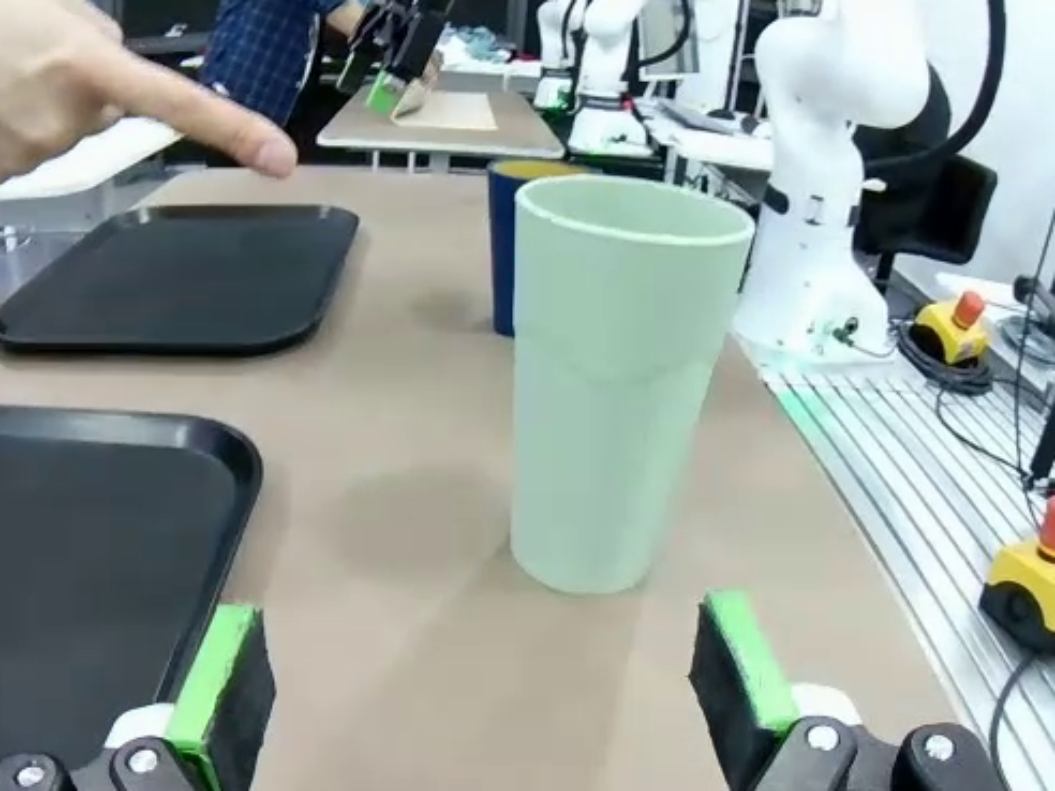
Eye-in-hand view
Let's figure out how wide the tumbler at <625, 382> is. 2.9 inches
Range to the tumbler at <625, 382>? 10.4 inches
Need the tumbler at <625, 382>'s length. 6.8 inches
